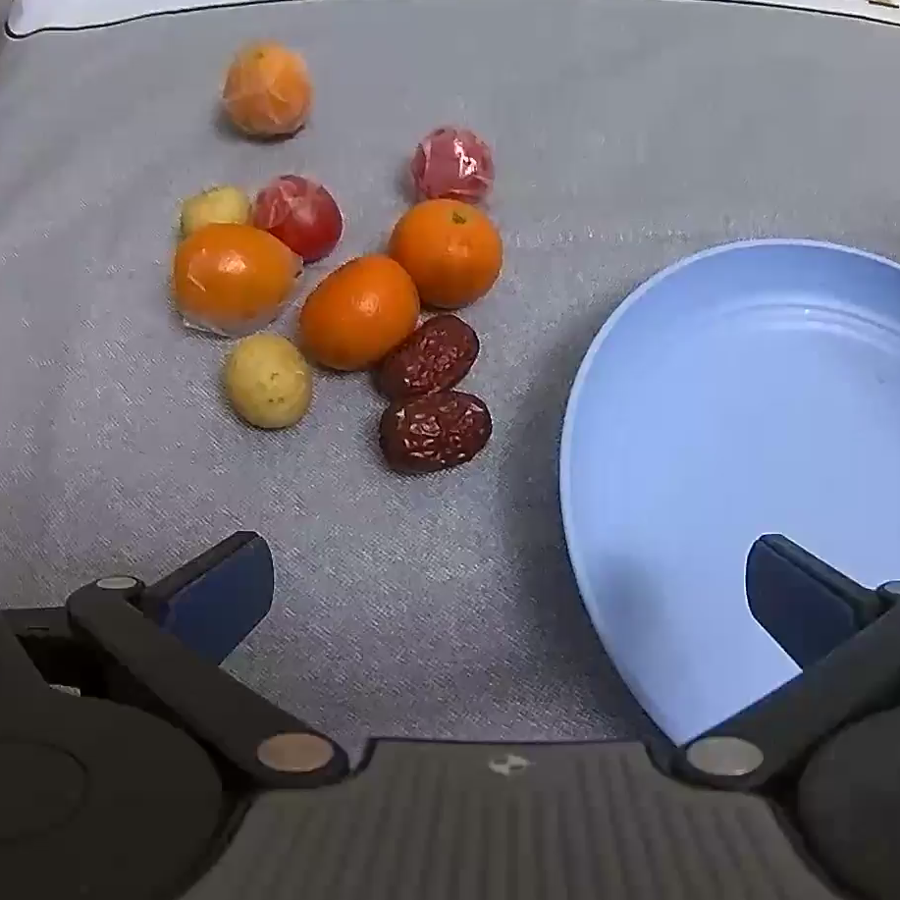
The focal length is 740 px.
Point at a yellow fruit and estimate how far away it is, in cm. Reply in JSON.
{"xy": [266, 369], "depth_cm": 20.4}
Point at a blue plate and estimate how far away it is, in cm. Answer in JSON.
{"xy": [817, 396], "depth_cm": 23.4}
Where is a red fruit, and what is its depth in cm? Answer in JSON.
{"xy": [292, 205], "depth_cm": 23.8}
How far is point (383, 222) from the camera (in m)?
0.269
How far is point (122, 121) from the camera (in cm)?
29.0
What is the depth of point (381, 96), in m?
0.315
